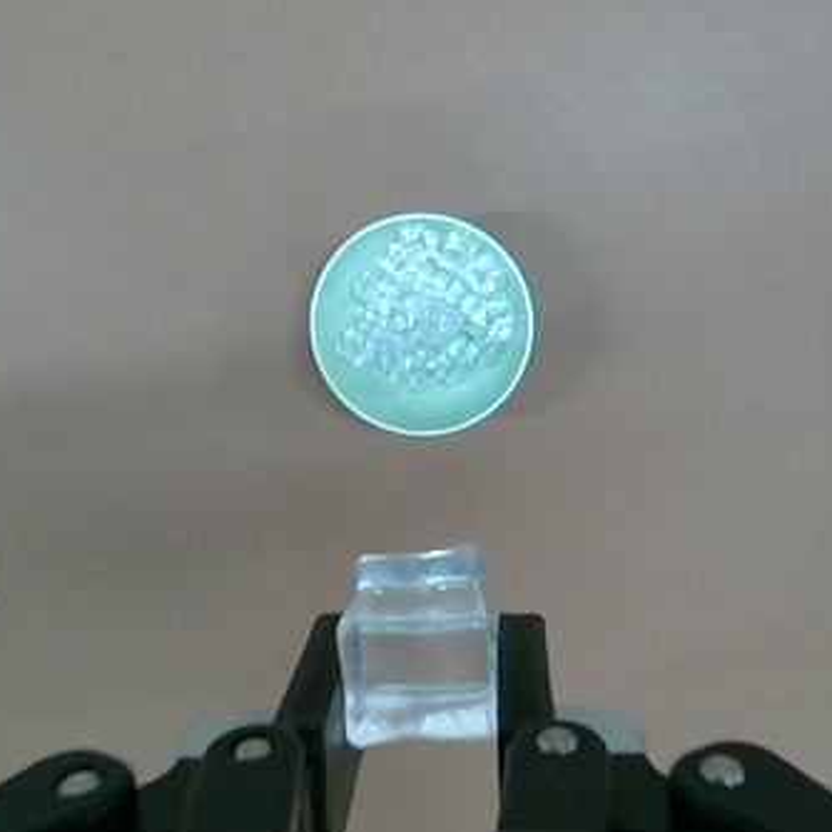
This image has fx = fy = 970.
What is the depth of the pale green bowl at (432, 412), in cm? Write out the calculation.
Real size ≈ 13.6 cm
Edges: (420, 212), (420, 434)
Size in pixels = 434 - 212 = 222 px
Distance from the camera = focal length × real size / size in pixels = 970 × 13.6 / 222 = 59.4 cm
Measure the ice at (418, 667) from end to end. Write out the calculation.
Real size ≈ 2.9 cm
Edges: (411, 555), (424, 739)
Size in pixels = √((424 - 411)² + (739 - 555)²) = 184 px
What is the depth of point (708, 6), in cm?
59.7
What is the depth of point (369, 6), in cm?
60.5
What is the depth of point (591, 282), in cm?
61.9
